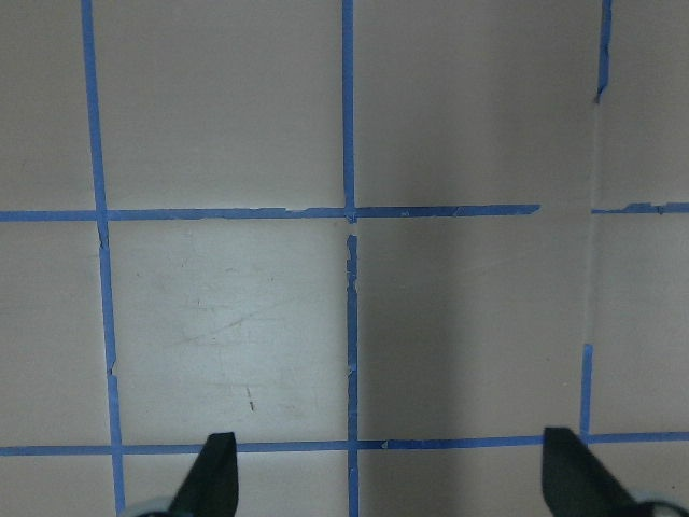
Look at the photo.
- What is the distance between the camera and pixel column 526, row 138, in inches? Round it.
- 19in
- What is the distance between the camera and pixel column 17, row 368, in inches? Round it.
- 19in
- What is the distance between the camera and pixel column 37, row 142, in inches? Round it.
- 18in
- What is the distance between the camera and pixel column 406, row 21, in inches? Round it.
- 18in
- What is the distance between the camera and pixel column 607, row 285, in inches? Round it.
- 20in
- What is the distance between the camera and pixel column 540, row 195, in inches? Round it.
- 19in
